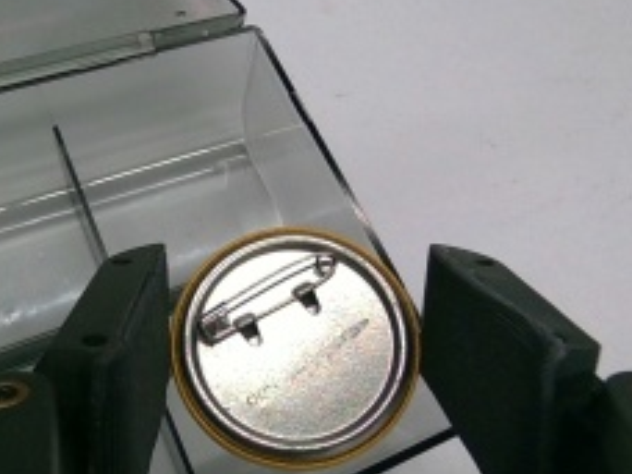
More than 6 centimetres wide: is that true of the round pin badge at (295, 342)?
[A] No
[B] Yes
A
